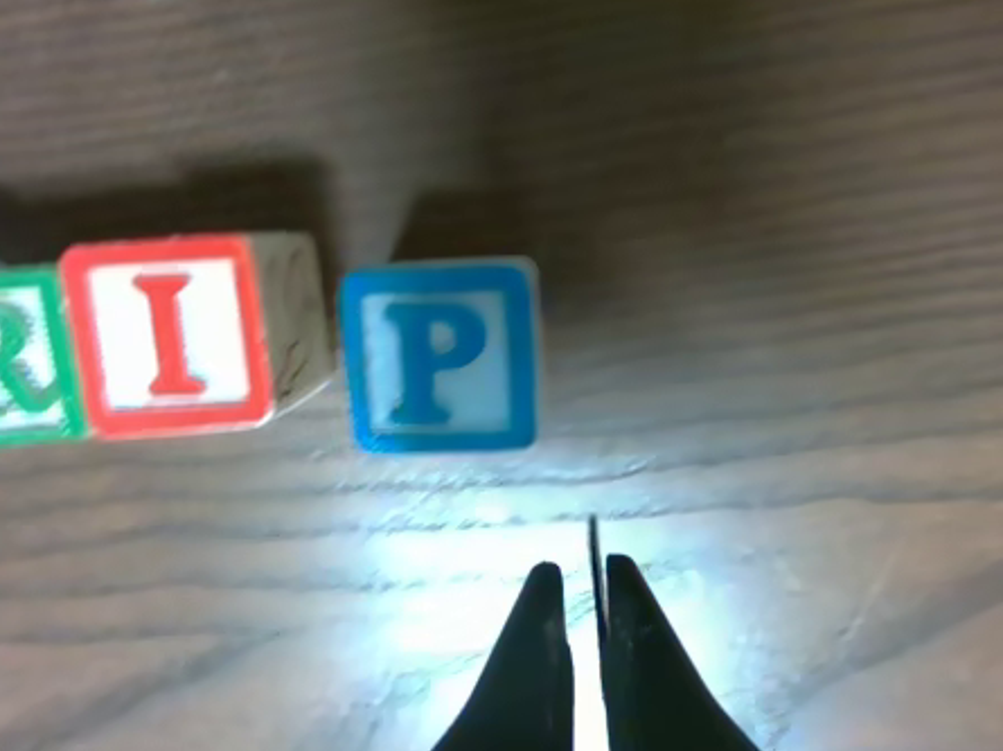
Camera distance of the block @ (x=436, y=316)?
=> roughly 11.4cm
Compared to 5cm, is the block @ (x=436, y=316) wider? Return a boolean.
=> false
